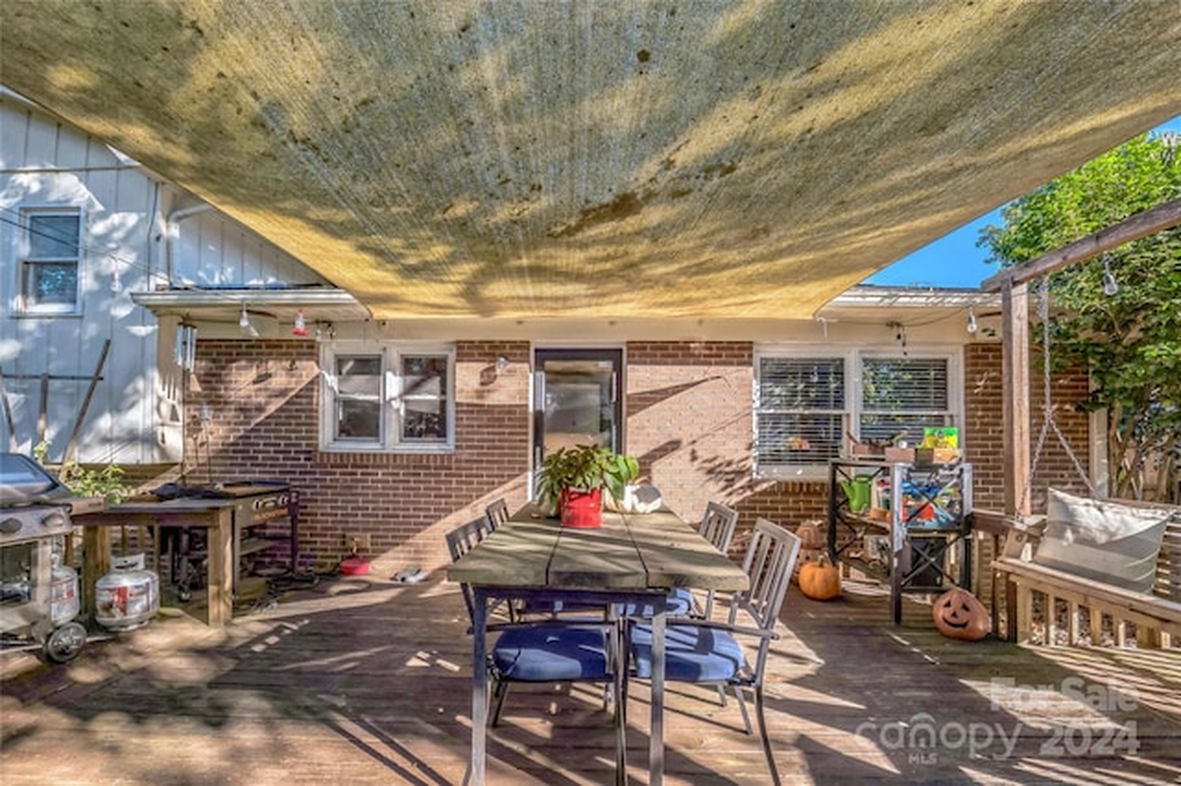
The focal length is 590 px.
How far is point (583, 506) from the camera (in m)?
3.176
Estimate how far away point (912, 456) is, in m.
4.500
